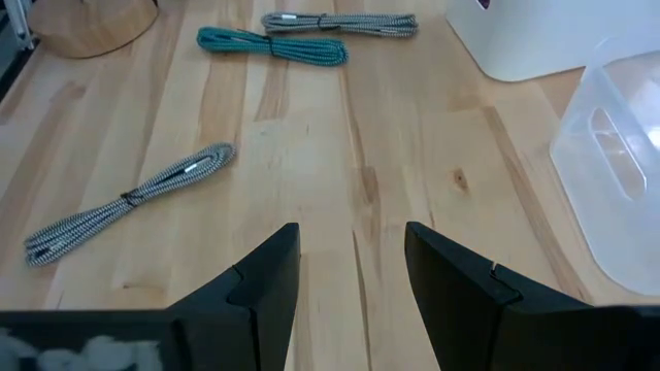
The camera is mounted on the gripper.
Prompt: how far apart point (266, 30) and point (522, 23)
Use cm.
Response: 24.9 centimetres.

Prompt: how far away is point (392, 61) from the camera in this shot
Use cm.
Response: 32.6 centimetres.

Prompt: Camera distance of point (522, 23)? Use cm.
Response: 23.8 centimetres.

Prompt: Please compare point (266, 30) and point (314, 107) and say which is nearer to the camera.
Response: Point (314, 107).

